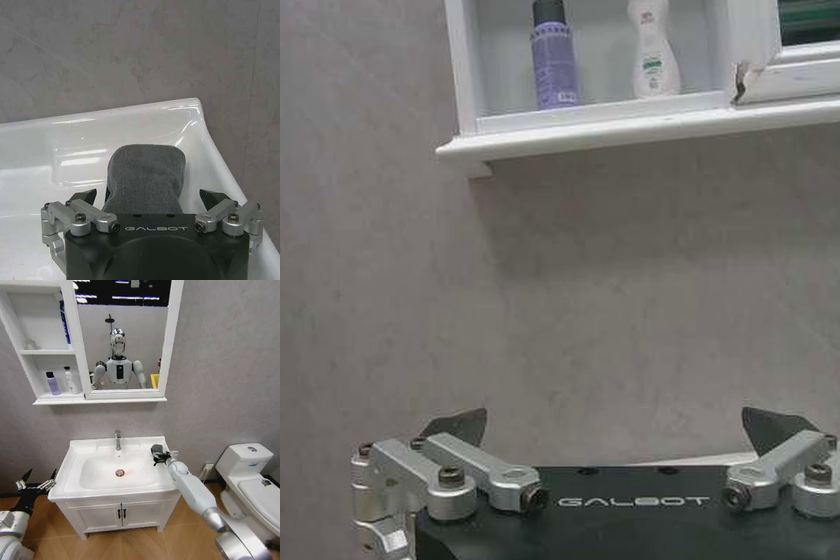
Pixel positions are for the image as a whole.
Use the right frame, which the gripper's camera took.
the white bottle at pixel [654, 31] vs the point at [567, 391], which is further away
the point at [567, 391]

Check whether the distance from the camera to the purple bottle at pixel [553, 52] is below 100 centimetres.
yes

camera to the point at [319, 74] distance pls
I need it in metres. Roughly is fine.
0.67 metres

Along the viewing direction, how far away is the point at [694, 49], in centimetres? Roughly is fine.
64 centimetres

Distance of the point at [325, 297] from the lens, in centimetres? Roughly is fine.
68 centimetres

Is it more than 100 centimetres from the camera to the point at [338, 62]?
no

